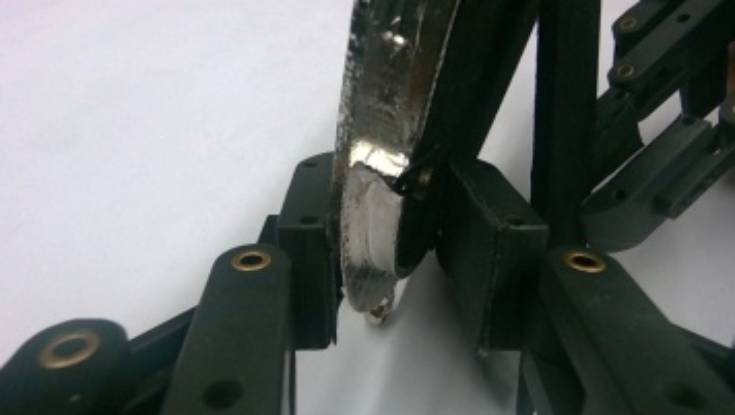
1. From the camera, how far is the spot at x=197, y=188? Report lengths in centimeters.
18.4 cm.
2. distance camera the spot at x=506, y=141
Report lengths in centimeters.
21.8 cm.
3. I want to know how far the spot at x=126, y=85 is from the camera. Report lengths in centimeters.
22.6 cm.
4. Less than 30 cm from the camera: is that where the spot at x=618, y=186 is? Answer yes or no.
Yes.
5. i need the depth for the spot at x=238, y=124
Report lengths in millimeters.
213 mm.
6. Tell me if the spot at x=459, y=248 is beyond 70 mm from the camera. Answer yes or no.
Yes.
